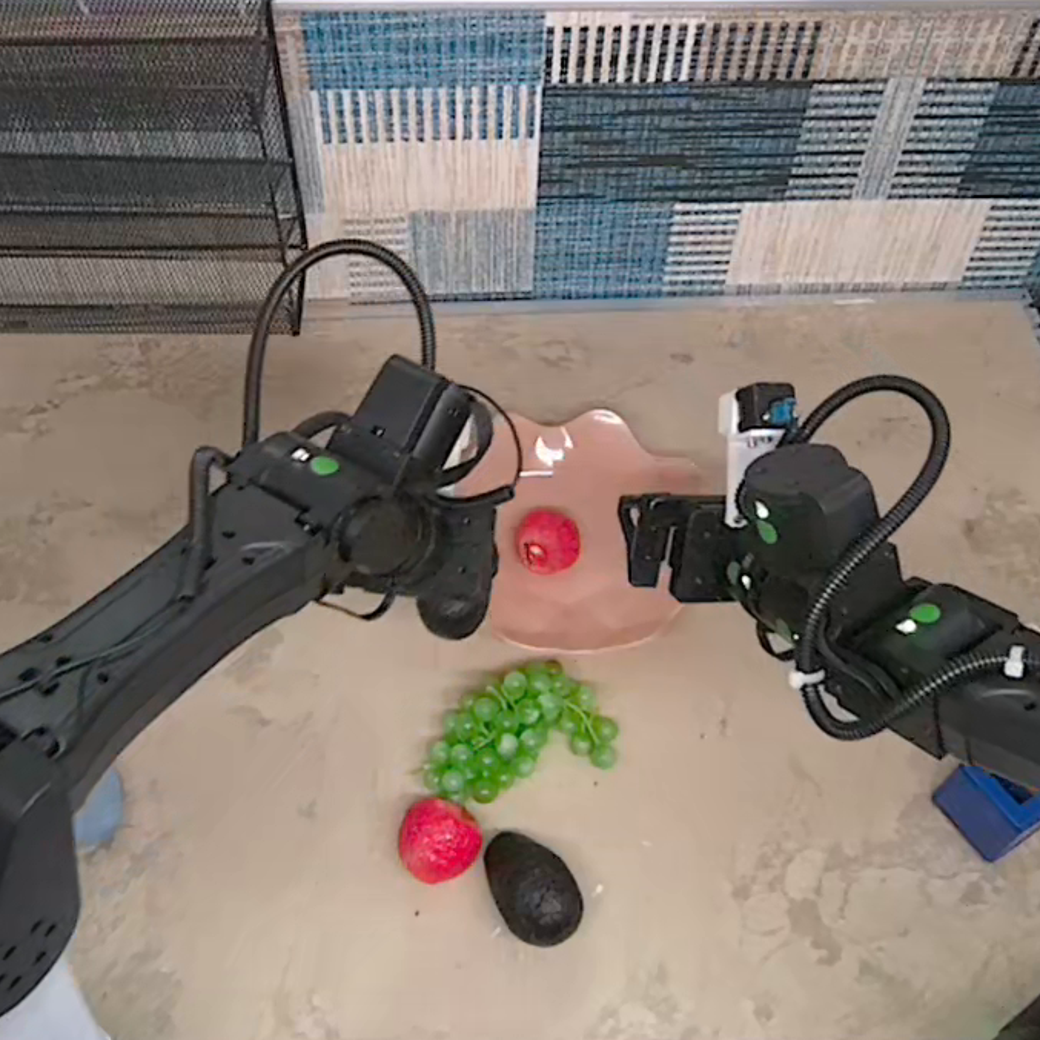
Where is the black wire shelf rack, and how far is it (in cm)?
(56, 174), 114.1 cm
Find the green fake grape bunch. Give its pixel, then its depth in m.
(498, 730), 0.890 m
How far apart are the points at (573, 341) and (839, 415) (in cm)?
50.5
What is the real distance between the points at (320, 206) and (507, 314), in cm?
23.3
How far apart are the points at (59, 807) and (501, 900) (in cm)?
45.4
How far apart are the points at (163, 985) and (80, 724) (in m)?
0.44
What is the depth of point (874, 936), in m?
0.83
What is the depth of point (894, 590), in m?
0.66
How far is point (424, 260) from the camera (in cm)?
123.2
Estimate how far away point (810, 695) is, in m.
0.63
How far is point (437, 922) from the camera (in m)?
0.83
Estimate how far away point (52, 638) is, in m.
0.51
